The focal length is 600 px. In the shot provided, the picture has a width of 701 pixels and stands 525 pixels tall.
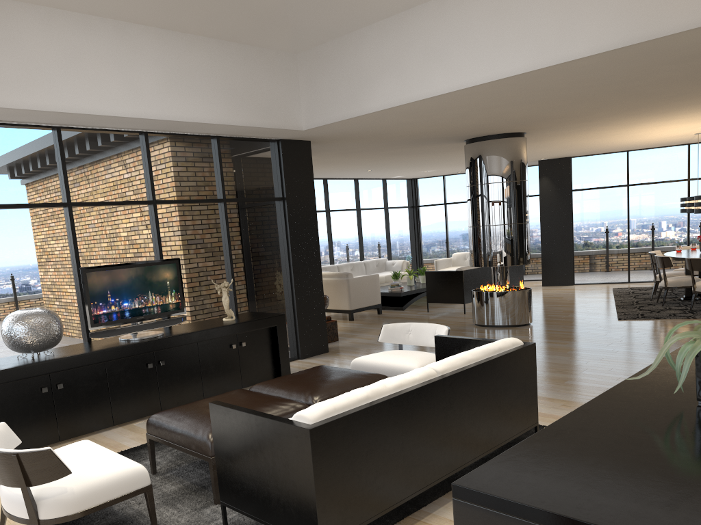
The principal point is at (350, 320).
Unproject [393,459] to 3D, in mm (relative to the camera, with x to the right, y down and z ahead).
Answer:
(216, 701, 3050)

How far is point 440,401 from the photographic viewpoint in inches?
130

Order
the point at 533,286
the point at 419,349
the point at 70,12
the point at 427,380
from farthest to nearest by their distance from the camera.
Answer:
the point at 533,286, the point at 419,349, the point at 70,12, the point at 427,380

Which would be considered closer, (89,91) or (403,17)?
(89,91)

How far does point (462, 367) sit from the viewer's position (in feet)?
11.6

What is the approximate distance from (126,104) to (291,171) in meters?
2.43

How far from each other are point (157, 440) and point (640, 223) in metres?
11.5

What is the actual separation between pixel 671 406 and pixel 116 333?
4992 millimetres

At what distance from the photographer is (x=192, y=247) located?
6.63 metres

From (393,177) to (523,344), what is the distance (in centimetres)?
1110

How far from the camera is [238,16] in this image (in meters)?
5.72

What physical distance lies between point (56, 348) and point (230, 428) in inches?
124

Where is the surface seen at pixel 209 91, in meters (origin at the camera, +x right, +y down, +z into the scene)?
(-1.39, -2.26, 5.95)

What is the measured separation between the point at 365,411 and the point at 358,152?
6.94 m

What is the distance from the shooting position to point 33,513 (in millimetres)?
2982

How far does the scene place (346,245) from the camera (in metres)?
13.9

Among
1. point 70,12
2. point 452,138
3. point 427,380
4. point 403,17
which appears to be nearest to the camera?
point 427,380

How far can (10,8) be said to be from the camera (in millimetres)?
4682

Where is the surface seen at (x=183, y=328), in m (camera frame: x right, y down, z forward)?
(-1.68, 0.08, 6.08)

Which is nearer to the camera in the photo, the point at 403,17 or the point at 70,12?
the point at 70,12

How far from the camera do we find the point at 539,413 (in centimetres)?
489

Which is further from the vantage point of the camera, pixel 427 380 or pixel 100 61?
pixel 100 61

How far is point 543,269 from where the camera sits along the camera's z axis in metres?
13.3
